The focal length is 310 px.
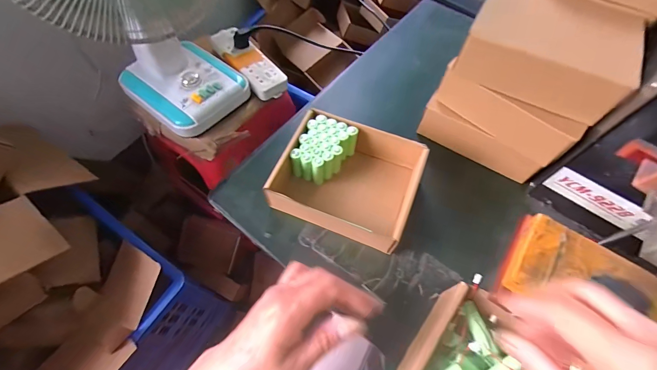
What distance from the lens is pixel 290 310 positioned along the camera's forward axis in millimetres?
218

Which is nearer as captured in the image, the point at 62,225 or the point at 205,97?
the point at 205,97

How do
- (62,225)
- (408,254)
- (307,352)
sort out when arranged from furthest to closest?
(62,225) → (408,254) → (307,352)

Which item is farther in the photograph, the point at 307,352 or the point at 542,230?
the point at 542,230

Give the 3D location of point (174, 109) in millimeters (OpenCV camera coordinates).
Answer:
(-326, -159, 656)

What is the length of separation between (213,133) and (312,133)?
375 mm

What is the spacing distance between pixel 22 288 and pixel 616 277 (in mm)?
852

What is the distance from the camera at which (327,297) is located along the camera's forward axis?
0.228 metres

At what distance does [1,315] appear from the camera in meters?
0.559

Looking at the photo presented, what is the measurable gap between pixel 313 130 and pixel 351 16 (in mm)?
847

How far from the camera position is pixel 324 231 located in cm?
38.8

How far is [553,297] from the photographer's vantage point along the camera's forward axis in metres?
0.183

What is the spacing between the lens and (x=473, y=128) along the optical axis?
16.08 inches

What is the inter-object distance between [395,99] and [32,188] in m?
0.744

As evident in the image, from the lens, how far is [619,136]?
292 millimetres

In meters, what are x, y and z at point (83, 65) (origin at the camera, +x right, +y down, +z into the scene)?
(-0.694, -0.340, 0.878)

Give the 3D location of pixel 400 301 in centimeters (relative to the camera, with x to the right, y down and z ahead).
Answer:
(8.1, 13.1, 34.7)

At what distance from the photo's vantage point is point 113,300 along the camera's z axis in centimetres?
67.4

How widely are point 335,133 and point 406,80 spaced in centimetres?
23.7

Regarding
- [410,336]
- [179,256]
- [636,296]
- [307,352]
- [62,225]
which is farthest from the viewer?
[179,256]

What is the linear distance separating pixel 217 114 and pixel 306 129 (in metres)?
0.354

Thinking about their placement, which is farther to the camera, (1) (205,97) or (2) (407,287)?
(1) (205,97)

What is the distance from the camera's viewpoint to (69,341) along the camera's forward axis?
0.645 metres
